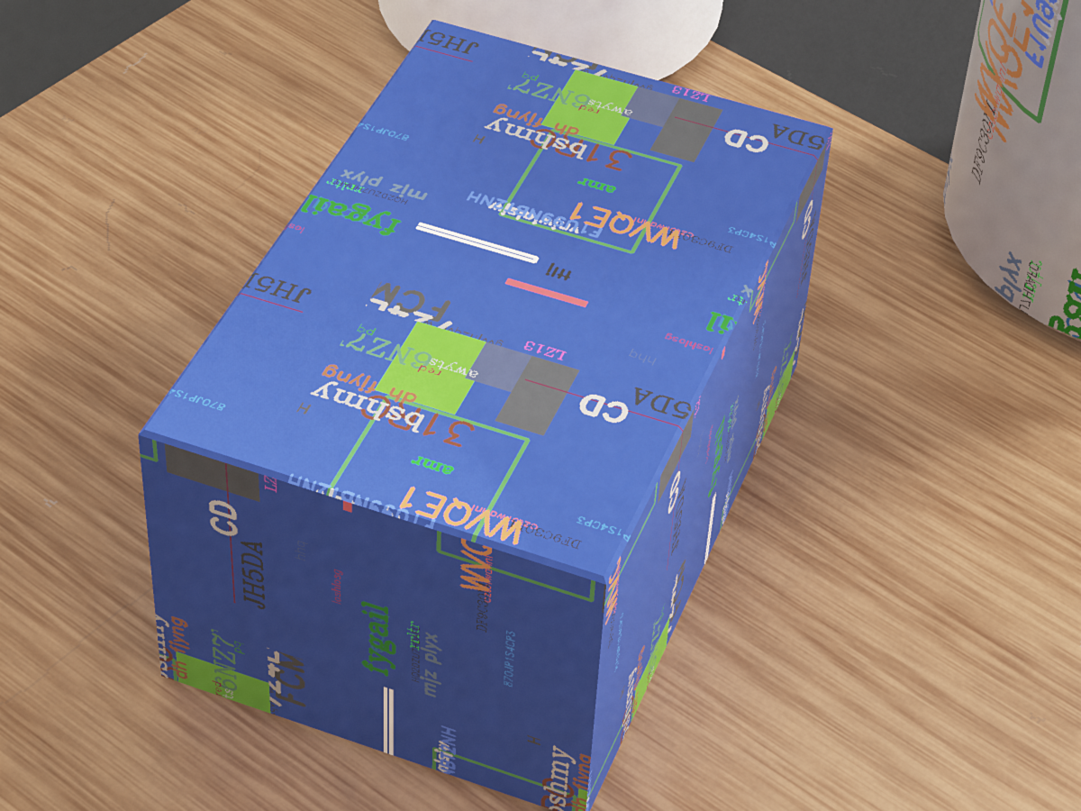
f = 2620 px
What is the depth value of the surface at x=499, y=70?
48 cm.
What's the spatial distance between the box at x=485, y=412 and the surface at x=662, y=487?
3 cm.
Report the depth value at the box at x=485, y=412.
42 cm.
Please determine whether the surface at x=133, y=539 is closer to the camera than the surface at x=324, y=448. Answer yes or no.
No.
